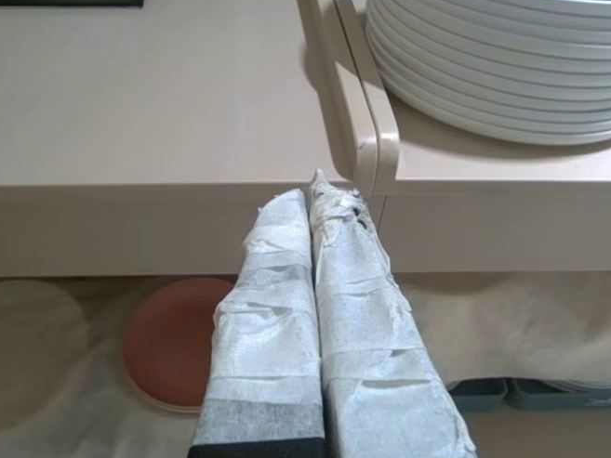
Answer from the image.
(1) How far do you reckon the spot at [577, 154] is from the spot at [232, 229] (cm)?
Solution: Around 25.3 cm.
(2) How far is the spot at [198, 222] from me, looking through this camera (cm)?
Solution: Around 41.1 cm.
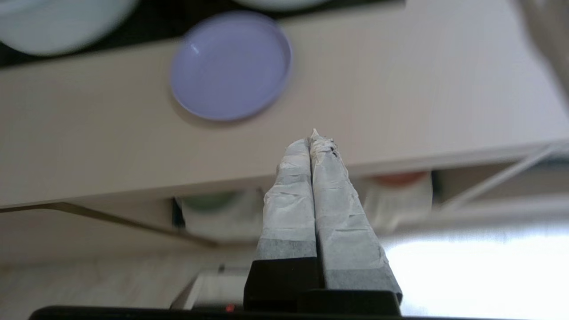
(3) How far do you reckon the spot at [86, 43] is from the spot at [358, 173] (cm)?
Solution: Around 53.9 cm.
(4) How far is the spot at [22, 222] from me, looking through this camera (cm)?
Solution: Around 49.2 cm.
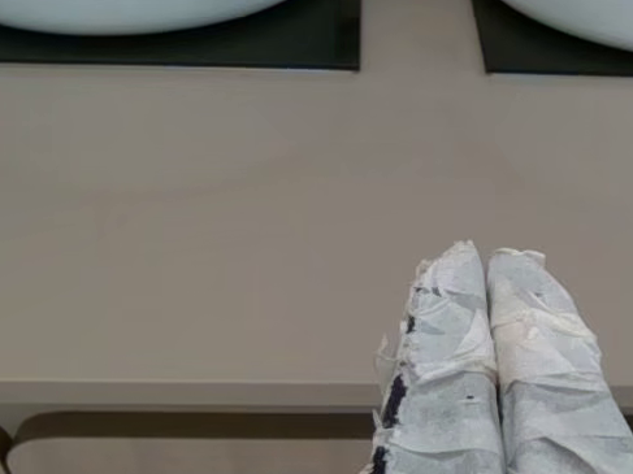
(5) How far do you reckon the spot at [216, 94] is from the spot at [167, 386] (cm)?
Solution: Around 23.6 cm.
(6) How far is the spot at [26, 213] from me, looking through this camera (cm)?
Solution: Around 46.2 cm.
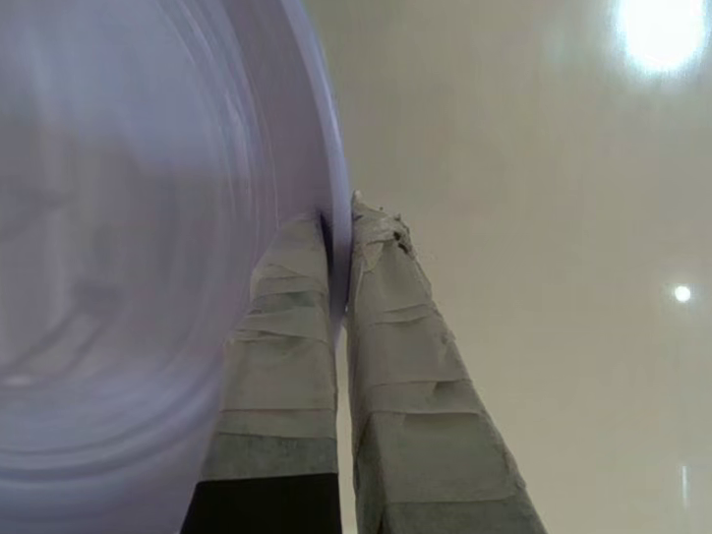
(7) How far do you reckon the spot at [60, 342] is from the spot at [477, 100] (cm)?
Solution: Around 15.9 cm.
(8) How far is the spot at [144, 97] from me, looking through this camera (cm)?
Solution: Around 17.7 cm.
